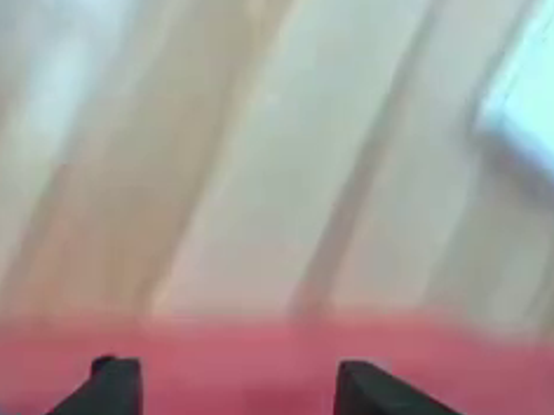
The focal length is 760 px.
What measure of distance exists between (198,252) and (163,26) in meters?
0.066

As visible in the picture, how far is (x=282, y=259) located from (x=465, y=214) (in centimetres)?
7.0

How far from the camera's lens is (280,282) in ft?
0.794

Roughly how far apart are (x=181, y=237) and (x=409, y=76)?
0.293 ft

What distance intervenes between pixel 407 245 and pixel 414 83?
0.173ft

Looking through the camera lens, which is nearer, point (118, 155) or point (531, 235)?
point (118, 155)

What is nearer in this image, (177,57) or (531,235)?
(177,57)

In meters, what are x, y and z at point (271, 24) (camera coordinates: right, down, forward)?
(-0.003, -0.053, 0.226)

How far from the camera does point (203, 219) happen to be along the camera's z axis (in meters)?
0.226

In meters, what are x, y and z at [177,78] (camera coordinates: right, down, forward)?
(-0.029, -0.036, 0.216)

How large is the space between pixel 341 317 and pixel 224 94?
0.084m

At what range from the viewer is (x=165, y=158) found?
218 mm

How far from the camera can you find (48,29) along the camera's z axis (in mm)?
197

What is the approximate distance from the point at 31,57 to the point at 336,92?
0.305 ft

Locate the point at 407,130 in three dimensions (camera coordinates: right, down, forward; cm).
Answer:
(4.0, -2.4, 25.4)

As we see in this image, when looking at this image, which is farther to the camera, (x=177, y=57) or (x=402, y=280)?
(x=402, y=280)

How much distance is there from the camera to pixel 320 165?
24.1 centimetres

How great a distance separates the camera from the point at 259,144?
0.231m

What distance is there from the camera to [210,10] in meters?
0.217

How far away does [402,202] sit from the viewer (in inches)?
10.15

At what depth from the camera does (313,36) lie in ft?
0.764
